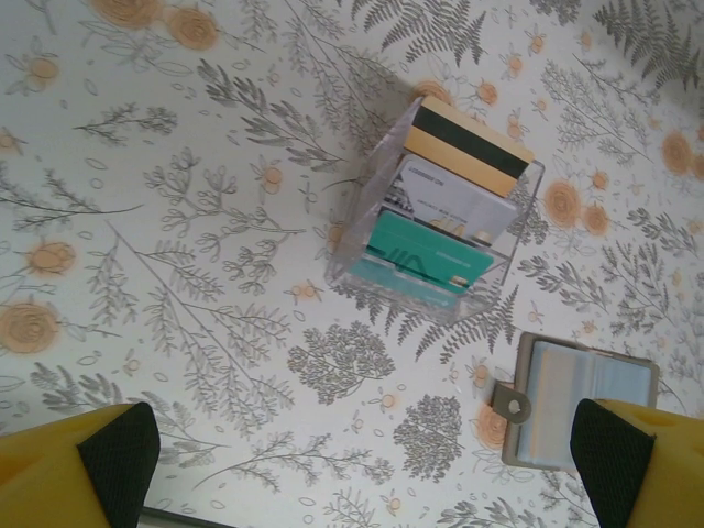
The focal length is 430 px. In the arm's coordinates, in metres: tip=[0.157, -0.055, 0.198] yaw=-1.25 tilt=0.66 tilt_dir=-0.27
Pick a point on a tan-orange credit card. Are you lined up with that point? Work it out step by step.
Tan-orange credit card: pixel (468, 144)
Going straight down, the gripper lands at: (243, 345)
Error right in the picture ≈ 0.128 m
Error up in the picture ≈ 0.123 m
Picture right, in the arm's axes = (cos(yaw), sin(yaw)) = (cos(-1.25), sin(-1.25)) = (0.315, -0.949)
Picture up, in the arm's axes = (-sin(yaw), cos(yaw)) = (0.949, 0.315)
Move = error right * picture right + error up * picture up = 0.128 * (0.315, -0.949) + 0.123 * (0.949, 0.315) = (0.157, -0.083) m
New position = tip + move = (0.157, -0.055) + (0.157, -0.083) = (0.314, -0.138) m
Distance to move = sqrt(0.157^2 + (-0.083)^2) = 0.178 m
Lined up (within 0.02 m)? 0.178 >= 0.02, so no
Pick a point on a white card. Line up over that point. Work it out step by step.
White card: pixel (457, 202)
Going straight down, the gripper lands at: (243, 345)
Error right in the picture ≈ 0.125 m
Error up in the picture ≈ 0.088 m
Picture right, in the arm's axes = (cos(yaw), sin(yaw)) = (cos(-1.25), sin(-1.25)) = (0.315, -0.949)
Picture up, in the arm's axes = (-sin(yaw), cos(yaw)) = (0.949, 0.315)
Move = error right * picture right + error up * picture up = 0.125 * (0.315, -0.949) + 0.088 * (0.949, 0.315) = (0.123, -0.091) m
New position = tip + move = (0.157, -0.055) + (0.123, -0.091) = (0.280, -0.146) m
Distance to move = sqrt(0.123^2 + (-0.091)^2) = 0.153 m
Lined up before moving (within 0.02 m)? 0.153 >= 0.02, so no
